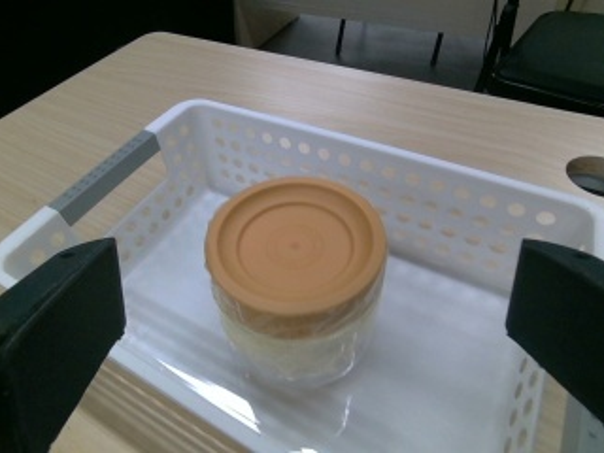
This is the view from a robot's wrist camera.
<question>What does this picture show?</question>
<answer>A clear container with an orange-brown lid sits in a white plastic basket on a light wooden table, with dark gripper fingers at the sides.</answer>
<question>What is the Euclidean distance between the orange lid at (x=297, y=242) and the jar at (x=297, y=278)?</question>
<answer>The distance is about 2.1 centimeters.</answer>
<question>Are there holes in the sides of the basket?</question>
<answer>Yes, the sides of the basket have rows of holes.</answer>
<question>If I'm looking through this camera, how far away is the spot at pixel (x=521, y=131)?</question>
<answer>37.3 centimeters from the camera.</answer>
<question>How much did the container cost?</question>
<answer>The photo doesn't show what the container cost, so I can't tell.</answer>
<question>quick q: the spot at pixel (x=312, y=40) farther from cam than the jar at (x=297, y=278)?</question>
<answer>yes</answer>
